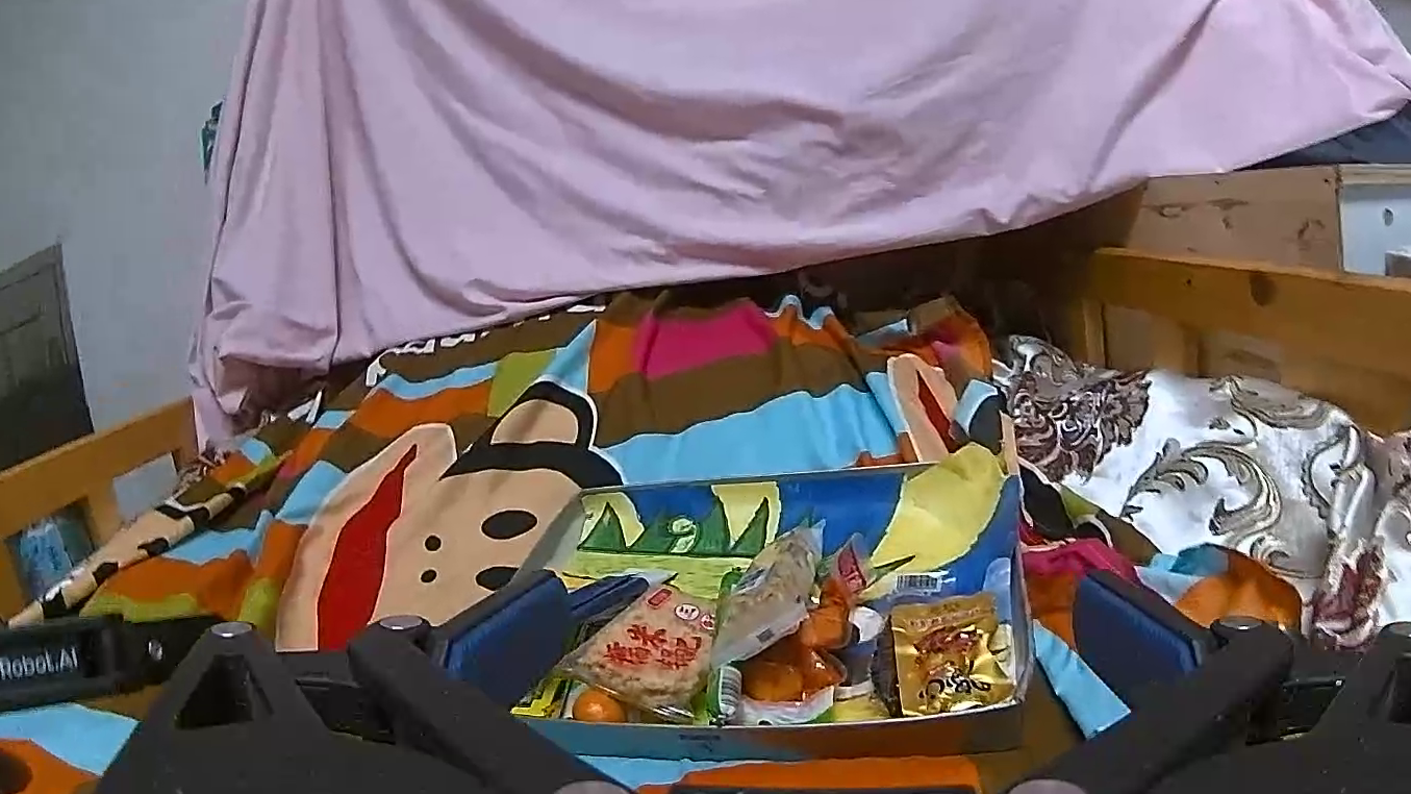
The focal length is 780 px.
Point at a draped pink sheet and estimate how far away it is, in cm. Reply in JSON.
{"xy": [761, 68], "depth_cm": 76.0}
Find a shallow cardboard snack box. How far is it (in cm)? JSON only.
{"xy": [980, 505], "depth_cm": 53.8}
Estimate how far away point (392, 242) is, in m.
0.878
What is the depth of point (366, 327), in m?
0.870
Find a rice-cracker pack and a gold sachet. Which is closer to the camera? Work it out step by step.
Rice-cracker pack: at (647, 646), depth ~ 43.6 cm
Gold sachet: at (954, 667), depth ~ 39.3 cm
Compare the depths: 39.3 < 43.6
Answer: gold sachet
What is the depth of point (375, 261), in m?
0.882
